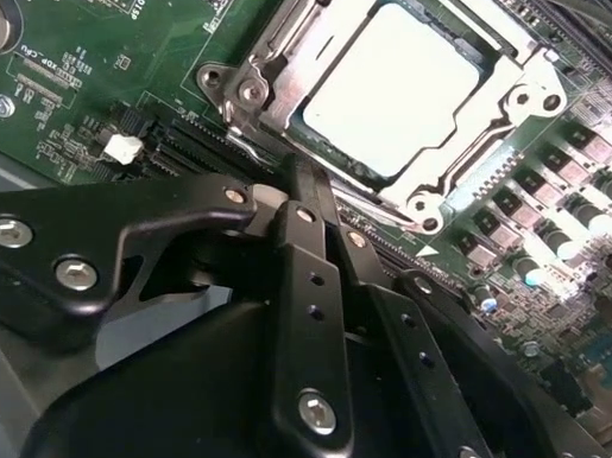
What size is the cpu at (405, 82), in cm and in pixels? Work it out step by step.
Real span ≈ 4.4 cm
Edges: (351, 155), (441, 35)
Span in the image = √((441 - 351)² + (155 - 35)²) = 150 px
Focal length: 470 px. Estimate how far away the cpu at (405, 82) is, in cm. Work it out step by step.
Distance from the camera = focal length · real span / span in the image = 470 · 4.4 / 150 = 13.8 cm
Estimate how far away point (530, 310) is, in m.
0.20
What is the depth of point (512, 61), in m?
0.14
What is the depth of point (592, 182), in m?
0.17
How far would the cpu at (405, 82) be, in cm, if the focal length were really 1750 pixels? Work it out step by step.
Distance from the camera = focal length · real span / span in the image = 1750 · 4.4 / 150 = 51.3 cm
